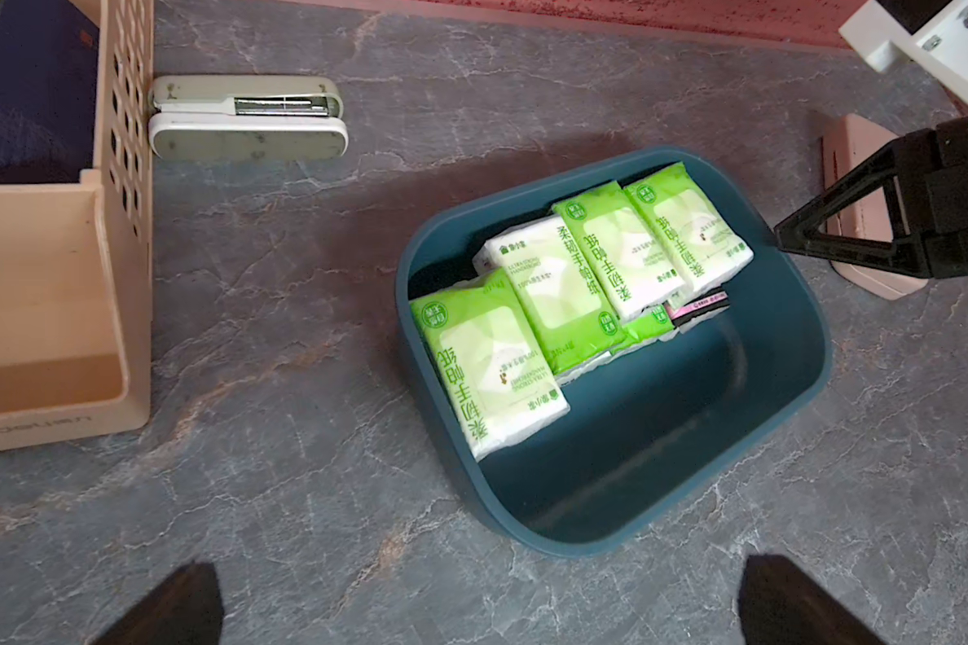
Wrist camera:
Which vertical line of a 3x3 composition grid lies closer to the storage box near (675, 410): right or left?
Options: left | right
right
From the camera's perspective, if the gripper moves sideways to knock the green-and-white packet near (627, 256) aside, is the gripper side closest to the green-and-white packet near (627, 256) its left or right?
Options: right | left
right
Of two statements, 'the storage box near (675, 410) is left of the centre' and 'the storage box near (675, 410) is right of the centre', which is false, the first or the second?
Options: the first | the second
the first
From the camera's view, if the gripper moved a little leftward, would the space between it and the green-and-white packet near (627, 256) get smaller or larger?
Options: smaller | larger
larger
